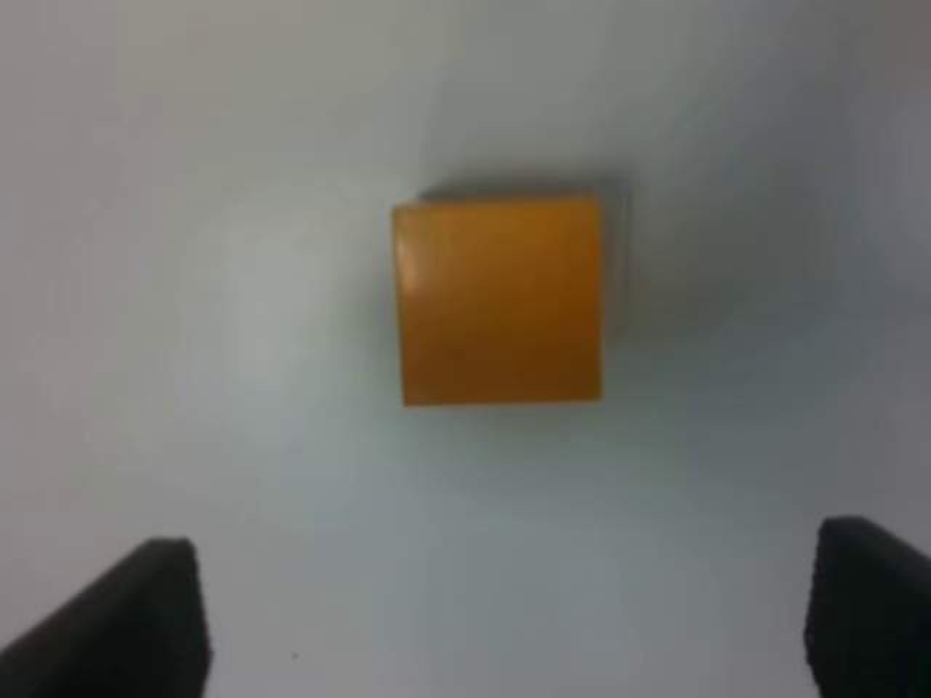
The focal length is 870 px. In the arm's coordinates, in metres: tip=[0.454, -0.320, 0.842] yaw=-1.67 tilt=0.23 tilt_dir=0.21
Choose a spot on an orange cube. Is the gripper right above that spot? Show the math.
Orange cube: at (499, 300)
Spot straight below the gripper: (507, 412)
Error right in the picture ≈ -0.001 m
Error up in the picture ≈ 0.032 m
Picture right, in the arm's axes = (cos(yaw), sin(yaw)) = (cos(-1.67), sin(-1.67)) = (-0.099, -0.995)
Picture up, in the arm's axes = (-sin(yaw), cos(yaw)) = (0.995, -0.099)
Move = error right × picture right + error up × picture up = -0.001 × (-0.099, -0.995) + 0.032 × (0.995, -0.099) = (0.032, -0.002) m
New position = tip + move = (0.454, -0.320) + (0.032, -0.002) = (0.486, -0.322) m
Distance to move = √(0.032² + (-0.002)²) = 0.032 m
Lined up (within 0.02 m)? 0.032 ≥ 0.02, so no
